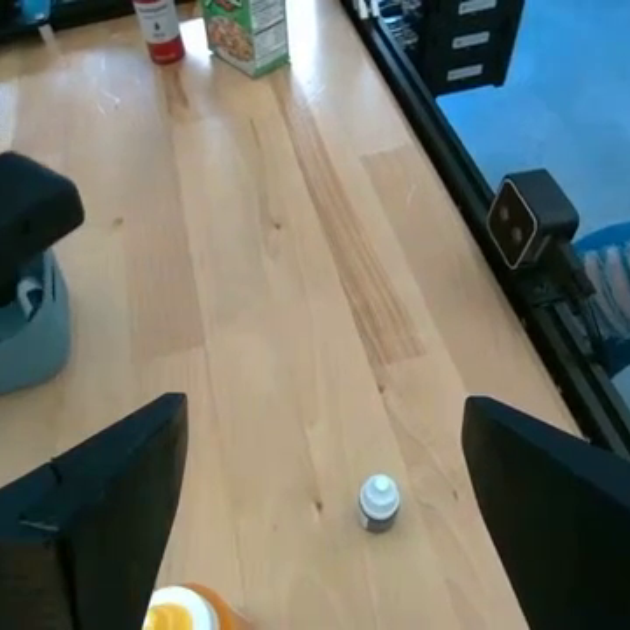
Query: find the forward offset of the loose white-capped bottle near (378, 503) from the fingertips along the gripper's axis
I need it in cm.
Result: ~11.4 cm
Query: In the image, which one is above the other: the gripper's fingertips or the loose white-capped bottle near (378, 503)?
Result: the gripper's fingertips
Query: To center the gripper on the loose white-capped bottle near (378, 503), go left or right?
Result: right
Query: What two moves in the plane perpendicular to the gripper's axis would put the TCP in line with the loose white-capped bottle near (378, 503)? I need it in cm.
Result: right 3.8 cm; down 10.8 cm
